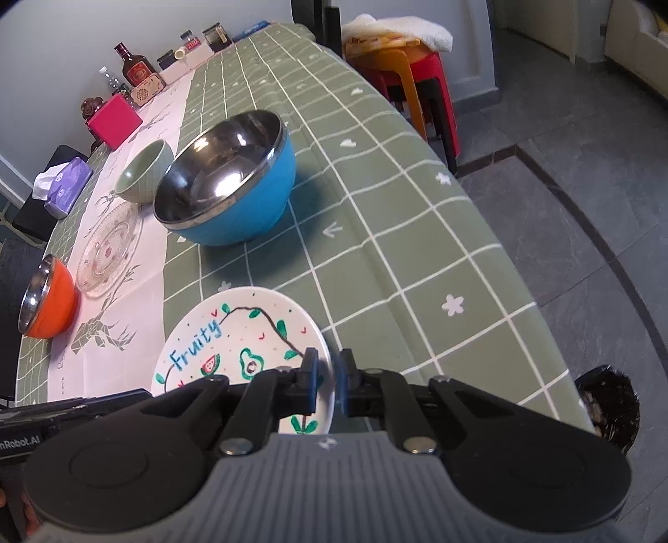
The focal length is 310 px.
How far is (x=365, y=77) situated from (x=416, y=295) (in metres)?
0.954

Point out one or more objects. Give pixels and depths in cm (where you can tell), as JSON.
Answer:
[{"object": "orange bowl", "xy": [48, 297]}, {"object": "green bowl", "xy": [144, 171]}, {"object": "pink box", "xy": [113, 121], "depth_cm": 60.4}, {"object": "tissue pack", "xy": [63, 184]}, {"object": "blue steel-lined bowl", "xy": [230, 180]}, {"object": "clear glass plate", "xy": [109, 251]}]

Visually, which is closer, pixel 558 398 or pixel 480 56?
pixel 558 398

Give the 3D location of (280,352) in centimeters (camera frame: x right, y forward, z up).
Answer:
(-2.8, 17.6, -4.1)

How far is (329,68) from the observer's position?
393 millimetres

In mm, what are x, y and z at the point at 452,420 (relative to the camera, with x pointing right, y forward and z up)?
(30, 68, -34)

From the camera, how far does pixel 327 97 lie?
34.6cm

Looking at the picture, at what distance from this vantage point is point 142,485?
3.9 cm

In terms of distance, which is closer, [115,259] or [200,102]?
[115,259]

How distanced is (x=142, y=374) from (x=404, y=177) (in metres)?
0.288

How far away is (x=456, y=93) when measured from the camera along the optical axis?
122.9 centimetres

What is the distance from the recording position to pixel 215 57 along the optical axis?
75.0cm

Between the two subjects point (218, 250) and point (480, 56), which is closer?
point (218, 250)

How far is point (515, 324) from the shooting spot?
6.29 inches

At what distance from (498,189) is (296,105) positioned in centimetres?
98.9

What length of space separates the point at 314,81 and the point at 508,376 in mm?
430

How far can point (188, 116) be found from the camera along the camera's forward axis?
1.674 feet

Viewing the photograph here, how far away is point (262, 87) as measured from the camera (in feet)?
1.428
